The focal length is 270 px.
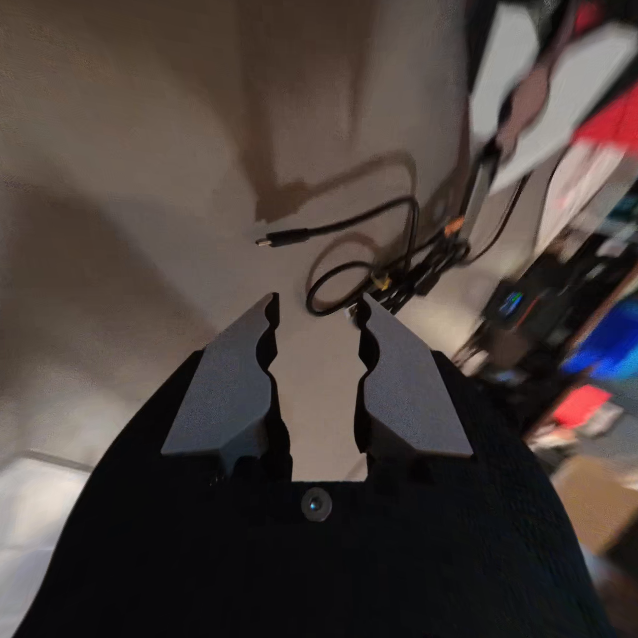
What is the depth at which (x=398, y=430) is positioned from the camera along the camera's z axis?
6.7 cm

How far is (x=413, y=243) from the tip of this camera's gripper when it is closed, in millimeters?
120

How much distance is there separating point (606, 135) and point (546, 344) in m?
1.912

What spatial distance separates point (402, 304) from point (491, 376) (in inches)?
76.10

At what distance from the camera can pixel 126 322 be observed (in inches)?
5.59

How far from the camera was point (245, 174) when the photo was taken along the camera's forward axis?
5.50 inches

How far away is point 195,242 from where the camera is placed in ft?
0.465

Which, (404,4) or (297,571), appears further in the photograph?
(404,4)

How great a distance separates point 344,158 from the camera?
0.549 ft

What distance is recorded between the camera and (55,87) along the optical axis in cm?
9.2

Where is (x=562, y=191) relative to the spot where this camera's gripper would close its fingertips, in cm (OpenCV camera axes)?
(34.0, -16.4, 22.1)

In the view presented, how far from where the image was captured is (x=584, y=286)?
1545 millimetres

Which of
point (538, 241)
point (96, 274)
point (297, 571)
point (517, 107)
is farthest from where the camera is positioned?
point (538, 241)

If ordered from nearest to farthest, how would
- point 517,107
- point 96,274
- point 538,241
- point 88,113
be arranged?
point 88,113 < point 96,274 < point 517,107 < point 538,241

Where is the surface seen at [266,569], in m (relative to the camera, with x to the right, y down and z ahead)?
(-0.008, 0.040, 0.043)

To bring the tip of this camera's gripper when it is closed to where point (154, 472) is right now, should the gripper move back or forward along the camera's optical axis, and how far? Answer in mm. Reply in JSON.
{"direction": "back", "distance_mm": 94}

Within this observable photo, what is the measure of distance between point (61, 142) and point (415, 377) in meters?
0.151

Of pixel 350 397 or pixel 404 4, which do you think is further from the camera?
pixel 350 397

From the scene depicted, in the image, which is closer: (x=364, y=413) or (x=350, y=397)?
(x=364, y=413)

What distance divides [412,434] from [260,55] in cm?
16.3

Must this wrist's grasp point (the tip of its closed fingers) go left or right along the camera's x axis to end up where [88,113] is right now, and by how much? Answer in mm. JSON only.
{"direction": "left", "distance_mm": 85}

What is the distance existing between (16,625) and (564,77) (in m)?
0.501

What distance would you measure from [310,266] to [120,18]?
0.448ft

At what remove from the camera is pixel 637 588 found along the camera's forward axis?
93.6 centimetres

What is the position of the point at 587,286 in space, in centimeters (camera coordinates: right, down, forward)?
(154.7, -18.9, 154.2)

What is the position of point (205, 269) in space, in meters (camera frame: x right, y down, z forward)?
(-0.064, -0.028, 0.152)

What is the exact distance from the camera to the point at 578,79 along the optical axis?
5.38 inches
